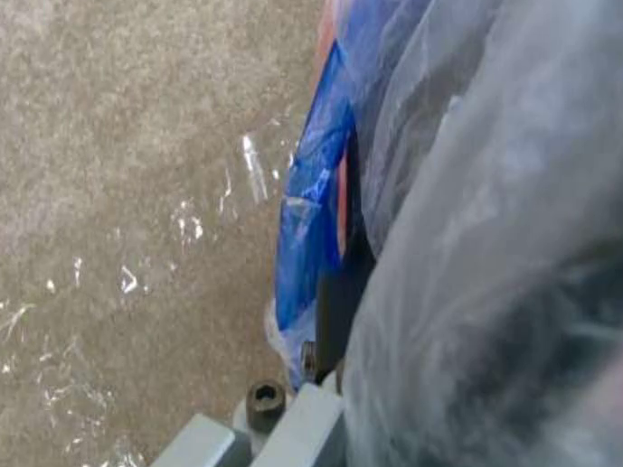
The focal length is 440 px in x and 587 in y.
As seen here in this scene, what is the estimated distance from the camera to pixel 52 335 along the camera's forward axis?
0.322 meters

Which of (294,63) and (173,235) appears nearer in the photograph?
(173,235)

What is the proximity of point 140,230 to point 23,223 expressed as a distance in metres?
0.086

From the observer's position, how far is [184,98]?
0.364 meters

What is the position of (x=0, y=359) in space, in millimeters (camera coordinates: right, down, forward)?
(-220, 68, 317)

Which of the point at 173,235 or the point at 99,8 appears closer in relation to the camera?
the point at 173,235

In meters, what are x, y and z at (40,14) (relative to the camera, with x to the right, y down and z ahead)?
(-0.221, -0.134, 0.373)

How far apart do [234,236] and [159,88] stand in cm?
11.1

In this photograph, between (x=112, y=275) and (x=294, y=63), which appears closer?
(x=112, y=275)

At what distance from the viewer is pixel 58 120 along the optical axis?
355mm

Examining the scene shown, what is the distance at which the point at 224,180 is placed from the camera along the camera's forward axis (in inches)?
13.85

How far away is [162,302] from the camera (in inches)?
13.01

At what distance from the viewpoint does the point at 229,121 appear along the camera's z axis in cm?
36.2

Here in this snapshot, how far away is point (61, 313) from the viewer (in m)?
0.325

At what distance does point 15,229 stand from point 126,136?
0.310 feet

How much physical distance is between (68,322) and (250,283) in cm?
13.3

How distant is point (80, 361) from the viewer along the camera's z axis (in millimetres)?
319

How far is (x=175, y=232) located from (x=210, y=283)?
4.0 cm

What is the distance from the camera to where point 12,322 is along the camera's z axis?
322 millimetres

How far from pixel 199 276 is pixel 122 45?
6.31 inches

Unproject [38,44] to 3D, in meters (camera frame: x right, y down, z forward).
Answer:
(-0.219, -0.114, 0.367)
